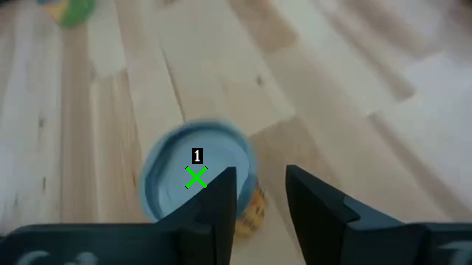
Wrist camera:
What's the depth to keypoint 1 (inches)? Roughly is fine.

5 inches.

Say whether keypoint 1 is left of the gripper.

Yes.

